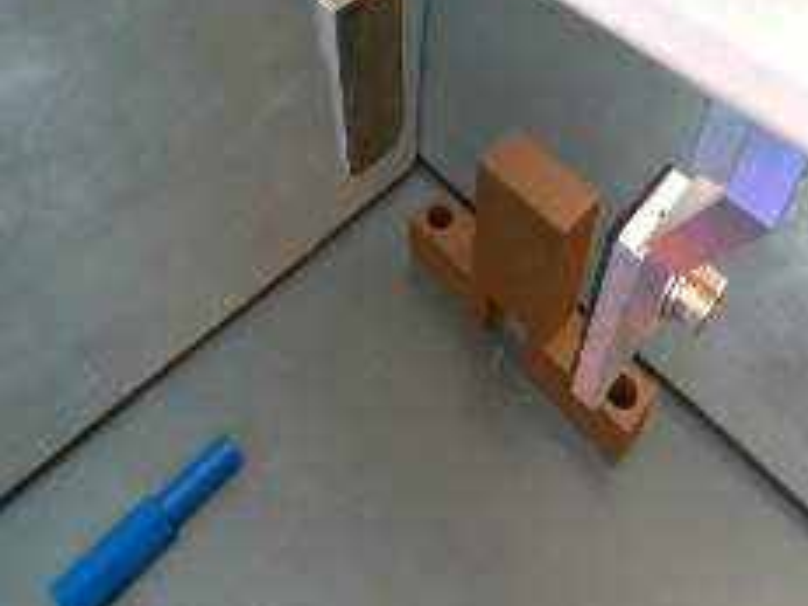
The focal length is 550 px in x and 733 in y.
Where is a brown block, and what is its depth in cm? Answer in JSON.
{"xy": [536, 218], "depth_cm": 28.0}
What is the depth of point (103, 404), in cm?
32.9
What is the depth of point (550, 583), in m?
0.29
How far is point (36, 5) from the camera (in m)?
0.30
